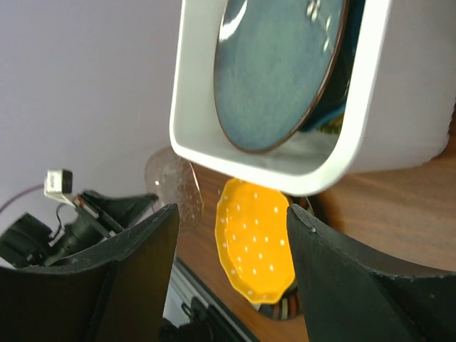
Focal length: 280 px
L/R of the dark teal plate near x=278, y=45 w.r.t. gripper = right
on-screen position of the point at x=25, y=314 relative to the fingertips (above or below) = below
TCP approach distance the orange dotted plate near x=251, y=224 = 143 millimetres
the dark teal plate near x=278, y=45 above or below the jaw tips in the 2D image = above
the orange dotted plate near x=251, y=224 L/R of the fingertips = right
